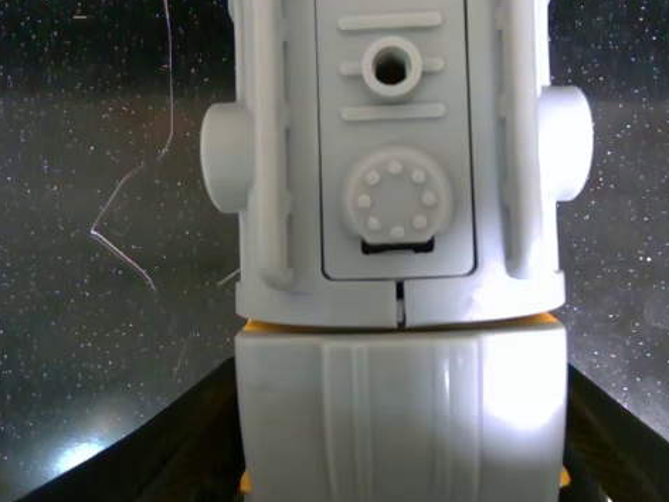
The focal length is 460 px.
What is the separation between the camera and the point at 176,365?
0.127 meters

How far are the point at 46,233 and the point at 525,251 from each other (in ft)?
0.416

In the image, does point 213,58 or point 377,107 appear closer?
point 377,107

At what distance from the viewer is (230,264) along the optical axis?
126mm

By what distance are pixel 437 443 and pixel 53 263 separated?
0.116 metres

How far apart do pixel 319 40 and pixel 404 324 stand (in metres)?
0.044

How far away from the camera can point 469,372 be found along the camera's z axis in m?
0.064

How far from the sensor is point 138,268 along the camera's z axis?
0.129m

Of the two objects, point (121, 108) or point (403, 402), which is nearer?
point (403, 402)

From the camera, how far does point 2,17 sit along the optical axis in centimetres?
13.7

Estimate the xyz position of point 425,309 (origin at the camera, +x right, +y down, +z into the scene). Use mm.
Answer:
(13, 9, 66)

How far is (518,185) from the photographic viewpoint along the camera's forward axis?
0.208ft

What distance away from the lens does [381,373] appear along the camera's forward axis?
6.5cm

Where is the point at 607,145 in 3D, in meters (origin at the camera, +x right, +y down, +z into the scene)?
(0.073, -0.028, 0.116)

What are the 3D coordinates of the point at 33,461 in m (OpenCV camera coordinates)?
(-0.080, 0.057, 0.129)

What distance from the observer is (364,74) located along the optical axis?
66 mm

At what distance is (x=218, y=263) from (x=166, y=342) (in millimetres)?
26

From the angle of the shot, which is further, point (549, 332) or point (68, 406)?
point (68, 406)

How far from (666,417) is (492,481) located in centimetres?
7.7

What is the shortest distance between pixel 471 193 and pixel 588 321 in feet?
0.235

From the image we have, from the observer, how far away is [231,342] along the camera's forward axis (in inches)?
4.92
